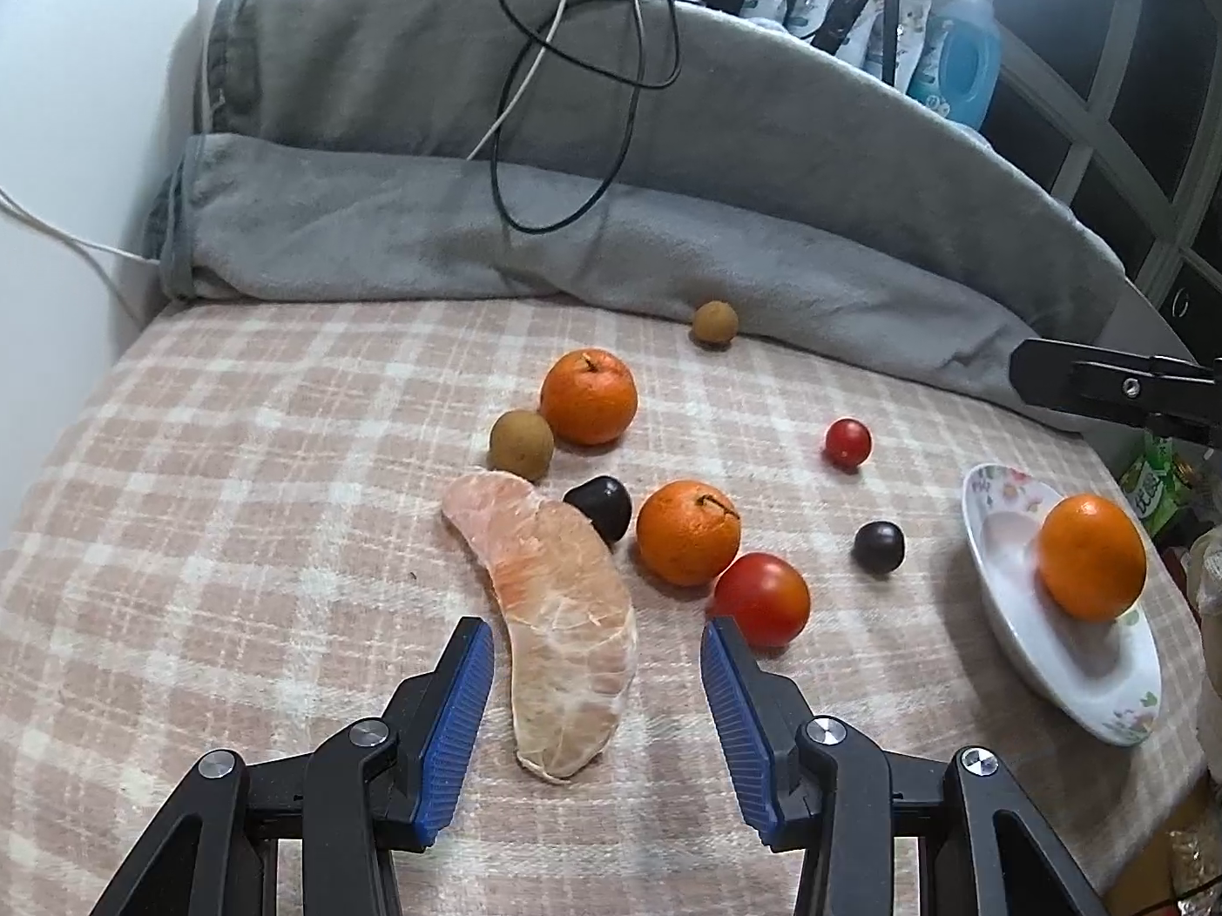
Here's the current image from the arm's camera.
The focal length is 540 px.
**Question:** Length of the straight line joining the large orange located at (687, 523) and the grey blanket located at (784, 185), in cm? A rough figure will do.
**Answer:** Approx. 27cm.

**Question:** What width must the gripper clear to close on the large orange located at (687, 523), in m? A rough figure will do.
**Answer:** Approx. 0.03m.

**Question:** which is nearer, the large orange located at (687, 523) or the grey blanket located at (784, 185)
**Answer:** The large orange.

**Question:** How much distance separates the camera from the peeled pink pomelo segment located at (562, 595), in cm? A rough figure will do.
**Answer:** Approx. 15cm.

